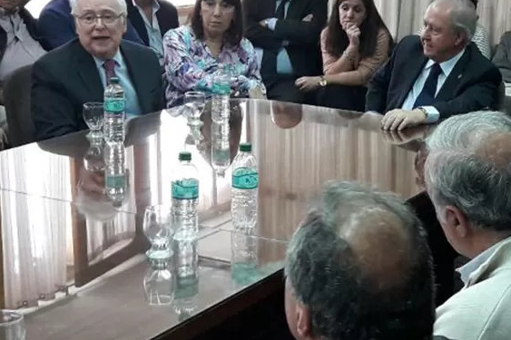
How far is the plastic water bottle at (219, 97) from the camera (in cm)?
397.3
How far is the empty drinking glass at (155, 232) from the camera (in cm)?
229.7
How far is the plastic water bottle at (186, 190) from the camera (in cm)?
237.3
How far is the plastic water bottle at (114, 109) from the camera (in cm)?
333.0
